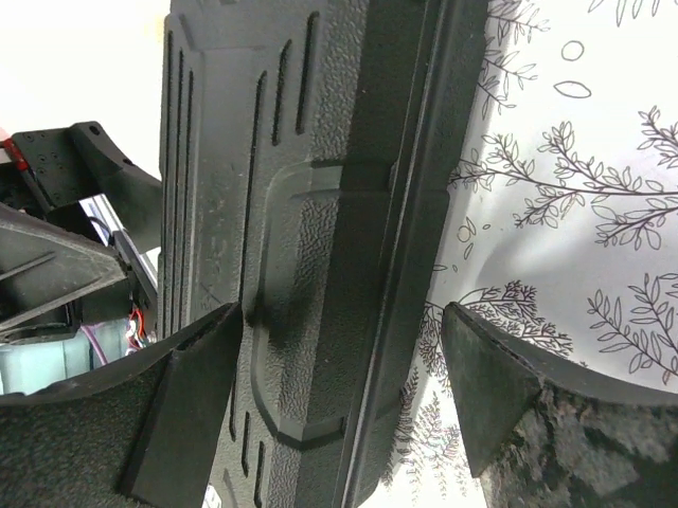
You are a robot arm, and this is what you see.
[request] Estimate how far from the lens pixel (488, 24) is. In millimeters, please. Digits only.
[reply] 141
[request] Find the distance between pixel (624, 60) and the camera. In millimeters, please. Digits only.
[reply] 113
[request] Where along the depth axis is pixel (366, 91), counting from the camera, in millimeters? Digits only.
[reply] 106
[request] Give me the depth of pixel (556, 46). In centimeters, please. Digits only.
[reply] 12.5
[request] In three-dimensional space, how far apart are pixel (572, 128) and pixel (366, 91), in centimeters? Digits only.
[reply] 6.6
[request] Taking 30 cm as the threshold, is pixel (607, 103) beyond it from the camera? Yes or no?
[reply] No.
